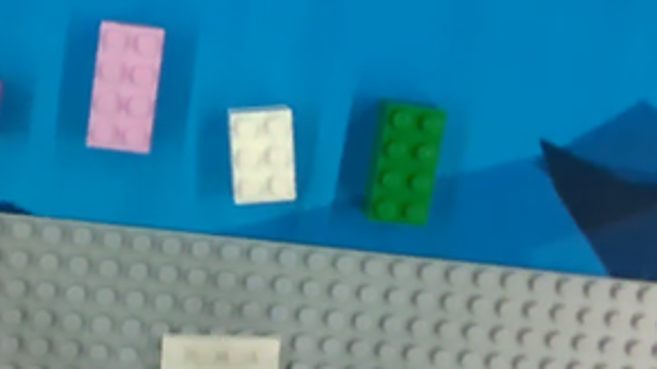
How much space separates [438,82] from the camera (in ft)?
0.910

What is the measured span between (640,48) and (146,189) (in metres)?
0.138

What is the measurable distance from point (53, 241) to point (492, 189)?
0.393ft

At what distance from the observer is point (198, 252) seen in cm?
27.2

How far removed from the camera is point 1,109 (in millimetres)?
257

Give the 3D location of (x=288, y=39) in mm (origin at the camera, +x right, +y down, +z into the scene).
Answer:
(-10, -38, 267)

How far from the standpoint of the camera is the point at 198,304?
0.905 feet

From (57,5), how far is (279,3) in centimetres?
5.7

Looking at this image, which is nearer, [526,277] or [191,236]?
[191,236]

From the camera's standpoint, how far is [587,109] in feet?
0.940

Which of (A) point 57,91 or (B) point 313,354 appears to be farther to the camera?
(B) point 313,354

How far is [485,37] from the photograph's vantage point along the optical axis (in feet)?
0.909

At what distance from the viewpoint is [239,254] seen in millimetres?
276

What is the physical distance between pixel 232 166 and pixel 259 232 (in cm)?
2.0

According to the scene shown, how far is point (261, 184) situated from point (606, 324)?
0.107m

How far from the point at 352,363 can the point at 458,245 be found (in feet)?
0.144

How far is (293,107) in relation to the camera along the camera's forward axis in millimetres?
271

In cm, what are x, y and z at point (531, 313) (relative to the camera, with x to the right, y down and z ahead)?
(5.6, 3.6, 29.3)

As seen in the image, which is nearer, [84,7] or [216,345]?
[84,7]

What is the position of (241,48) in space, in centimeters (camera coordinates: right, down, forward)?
(-2.3, -3.6, 26.5)

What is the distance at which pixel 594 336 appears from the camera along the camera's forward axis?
0.979 ft
